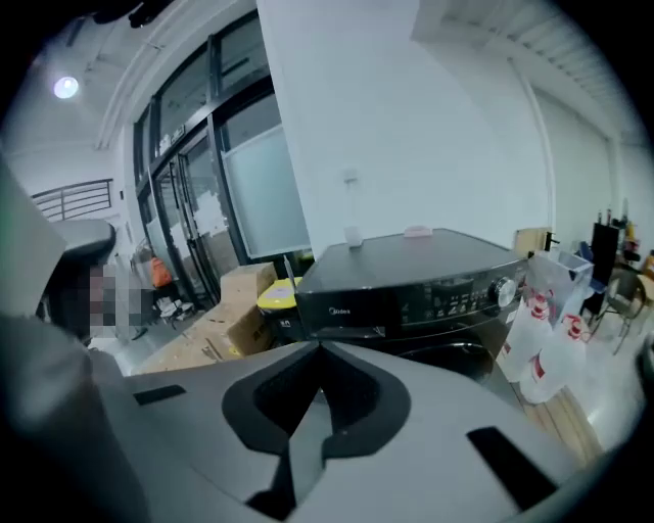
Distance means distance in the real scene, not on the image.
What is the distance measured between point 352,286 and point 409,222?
841 millimetres

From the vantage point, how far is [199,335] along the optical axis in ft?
4.806

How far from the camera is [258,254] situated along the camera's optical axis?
1.601 meters

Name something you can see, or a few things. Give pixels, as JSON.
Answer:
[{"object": "round door", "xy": [470, 361]}]

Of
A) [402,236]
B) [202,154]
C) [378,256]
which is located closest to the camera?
[378,256]

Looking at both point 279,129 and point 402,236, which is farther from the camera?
point 279,129

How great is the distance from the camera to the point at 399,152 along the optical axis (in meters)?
0.769

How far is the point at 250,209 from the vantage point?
56.53 inches

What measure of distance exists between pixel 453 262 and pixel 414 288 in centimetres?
13.8

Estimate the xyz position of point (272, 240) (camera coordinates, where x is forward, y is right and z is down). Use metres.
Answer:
(1.504, -0.512, -0.237)

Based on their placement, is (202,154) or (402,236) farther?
(202,154)

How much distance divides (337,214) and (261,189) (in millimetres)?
861

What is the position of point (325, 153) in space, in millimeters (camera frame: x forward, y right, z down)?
(868, 15, -709)

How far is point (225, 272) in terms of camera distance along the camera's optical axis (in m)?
1.783

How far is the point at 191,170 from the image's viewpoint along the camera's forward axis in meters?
1.371

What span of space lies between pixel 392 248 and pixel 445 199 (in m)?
0.734

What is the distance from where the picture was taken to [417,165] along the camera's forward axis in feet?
2.530

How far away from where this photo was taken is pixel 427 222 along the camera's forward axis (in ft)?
2.872
